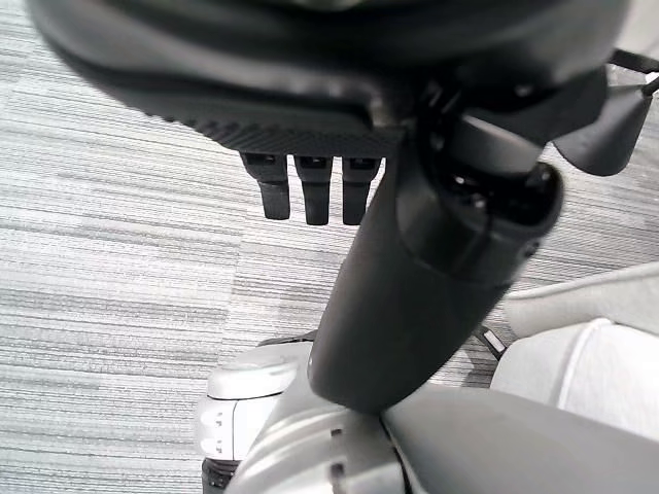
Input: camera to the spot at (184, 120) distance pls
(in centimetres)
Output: 5.6 centimetres
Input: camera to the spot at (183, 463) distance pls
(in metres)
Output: 0.581 metres
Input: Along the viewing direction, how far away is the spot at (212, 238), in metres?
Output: 0.653 metres
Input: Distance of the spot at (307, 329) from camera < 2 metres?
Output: yep
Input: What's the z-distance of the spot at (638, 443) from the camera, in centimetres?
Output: 11.2 centimetres
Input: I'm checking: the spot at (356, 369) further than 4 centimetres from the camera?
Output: yep
